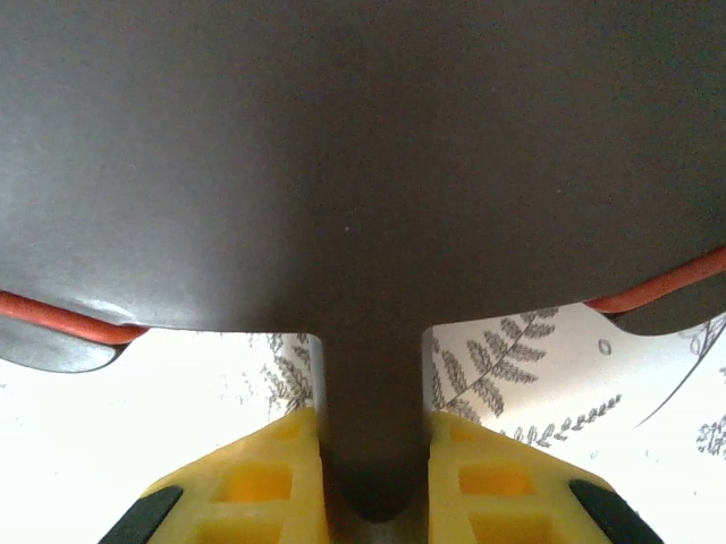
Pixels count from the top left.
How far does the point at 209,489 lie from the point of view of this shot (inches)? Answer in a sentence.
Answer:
It's roughly 2.7 inches from the lens.
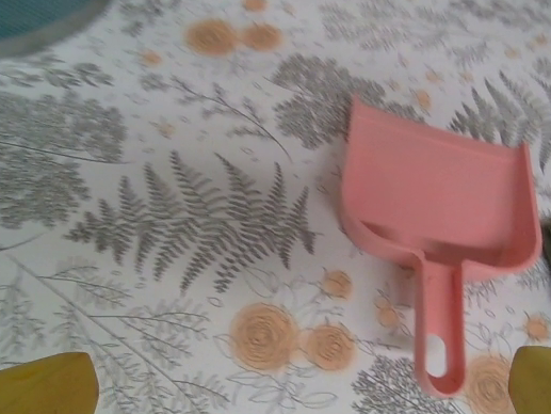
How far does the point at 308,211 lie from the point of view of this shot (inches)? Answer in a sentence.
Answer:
It's roughly 11.3 inches from the lens.
